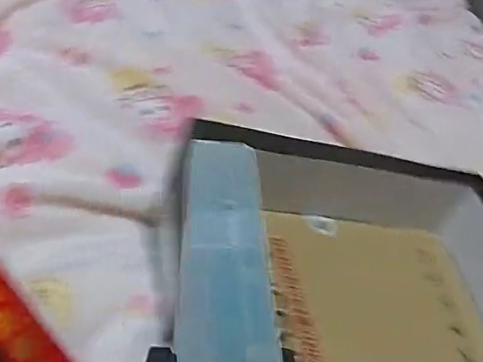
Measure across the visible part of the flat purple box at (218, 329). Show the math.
Real span ≈ 2.2 cm
Edge pixels: (173, 329), (277, 329)
Span in the image = 277 - 173 = 104 px
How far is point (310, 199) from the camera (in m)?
0.440
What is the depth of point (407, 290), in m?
0.437
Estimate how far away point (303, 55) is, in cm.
65.7
